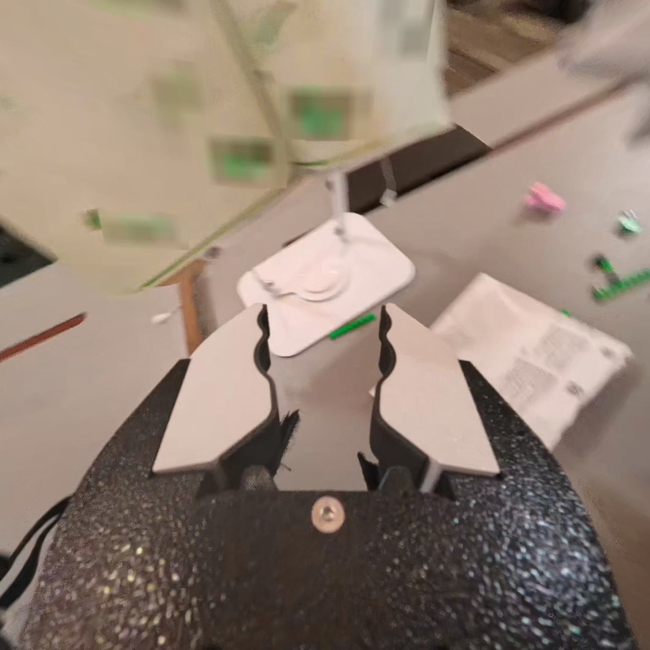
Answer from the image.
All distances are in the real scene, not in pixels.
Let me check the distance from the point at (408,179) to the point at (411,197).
~4.2 cm.
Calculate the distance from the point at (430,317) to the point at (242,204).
~24.6 cm.
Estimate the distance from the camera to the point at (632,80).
~7.5 cm.
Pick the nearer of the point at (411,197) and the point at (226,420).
The point at (226,420).
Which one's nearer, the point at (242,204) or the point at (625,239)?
The point at (242,204).
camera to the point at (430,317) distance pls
~33.8 cm.
